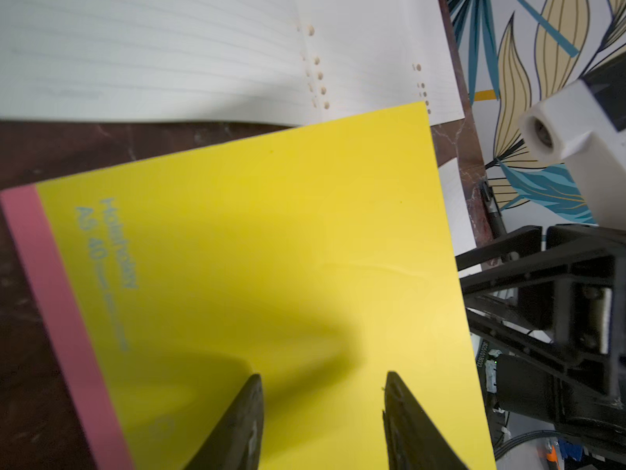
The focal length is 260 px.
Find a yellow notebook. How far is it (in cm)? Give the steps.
Position in the image: (213, 265)
Opposite edges: (59, 362), (459, 285)
Size in pixels = √((459 − 59)² + (362 − 285)²) = 407 px
Actual size ≈ 14.5 cm
Distance = focal length × actual size / size in pixels = 260 × 14.5 / 407 = 9.3 cm
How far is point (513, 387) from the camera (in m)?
0.318
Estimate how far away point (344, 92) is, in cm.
20.1
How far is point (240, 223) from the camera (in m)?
0.092
